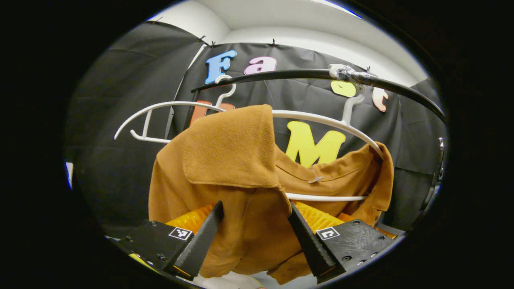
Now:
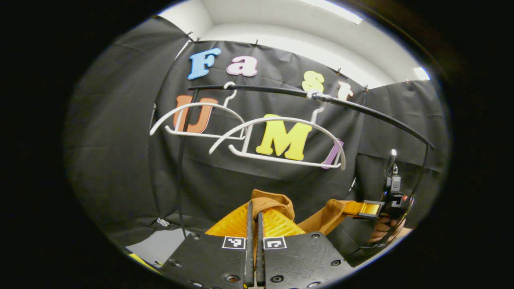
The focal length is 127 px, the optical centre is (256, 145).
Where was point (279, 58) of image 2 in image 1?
[301, 56]
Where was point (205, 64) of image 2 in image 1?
[221, 67]
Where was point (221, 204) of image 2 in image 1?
hidden
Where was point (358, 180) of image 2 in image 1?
[393, 200]
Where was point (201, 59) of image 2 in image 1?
[217, 62]
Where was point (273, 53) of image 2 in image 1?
[293, 52]
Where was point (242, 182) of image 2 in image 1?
hidden
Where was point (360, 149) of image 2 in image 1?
[398, 162]
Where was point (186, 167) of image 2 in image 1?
hidden
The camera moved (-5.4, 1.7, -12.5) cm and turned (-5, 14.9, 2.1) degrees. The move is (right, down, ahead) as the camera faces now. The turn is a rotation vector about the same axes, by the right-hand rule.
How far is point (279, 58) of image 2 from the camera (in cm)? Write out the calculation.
Same point in image 1: (301, 56)
Lens distortion: too large to triangulate
Depth by eye ≈ 70.8 cm
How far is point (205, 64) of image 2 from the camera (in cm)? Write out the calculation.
Same point in image 1: (221, 67)
Lens distortion: too large to triangulate
Depth by eye ≈ 67.7 cm
